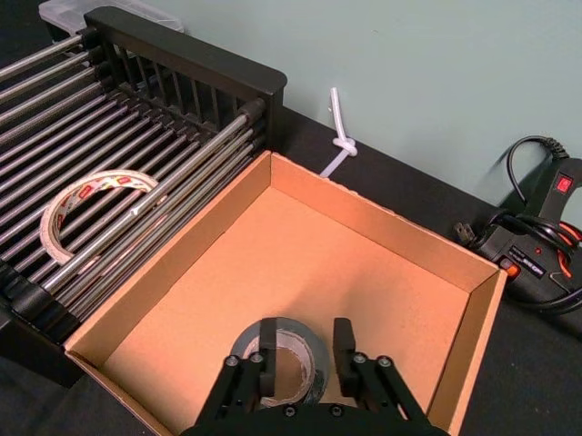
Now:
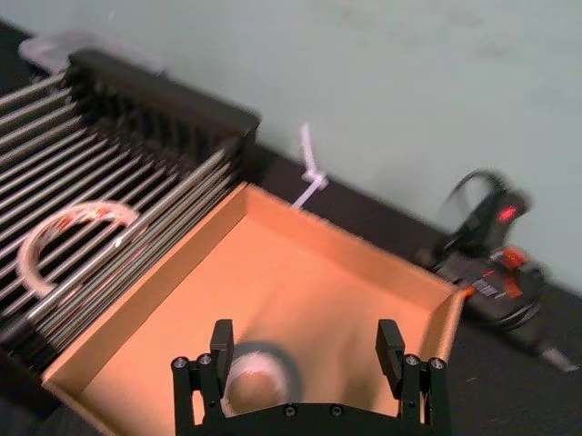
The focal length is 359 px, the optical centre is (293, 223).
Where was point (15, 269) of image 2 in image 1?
[39, 237]
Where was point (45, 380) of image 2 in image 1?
[66, 350]
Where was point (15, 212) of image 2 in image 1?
[38, 180]
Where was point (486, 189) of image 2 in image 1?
[539, 156]
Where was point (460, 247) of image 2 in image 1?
[506, 221]
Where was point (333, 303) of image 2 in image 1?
[362, 279]
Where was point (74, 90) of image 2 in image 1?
[91, 54]
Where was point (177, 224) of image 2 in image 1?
[198, 193]
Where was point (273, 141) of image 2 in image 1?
[299, 105]
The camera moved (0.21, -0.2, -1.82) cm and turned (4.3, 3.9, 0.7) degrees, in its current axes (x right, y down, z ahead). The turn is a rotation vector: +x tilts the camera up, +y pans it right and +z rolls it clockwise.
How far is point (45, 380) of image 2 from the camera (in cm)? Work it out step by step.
In image 1: (66, 350)
Lens distortion: small
Without the rotation = (66, 350) rotated by (-4.3, -3.9, -0.7) degrees = (24, 391)
Shift in x = 24 - 45 = -21 px
Pixels from centre = 24 - 293 = -269 px
Depth = (focal length · move right - pixels from centre · move ahead) / shift = (359 · 0.21 - (-269) · (-1.82)) / (-21) = (75.39 - 489.58) / (-21) = -414.19 / (-21) = 19.7 cm
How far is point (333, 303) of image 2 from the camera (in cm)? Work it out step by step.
In image 1: (362, 279)
Lens distortion: small
Without the rotation = (362, 279) rotated by (-4.3, -3.9, -0.7) degrees = (339, 306)
Shift in x = 339 - 333 = 6 px, too small to triangulate
Depth ≈ 29.1 cm
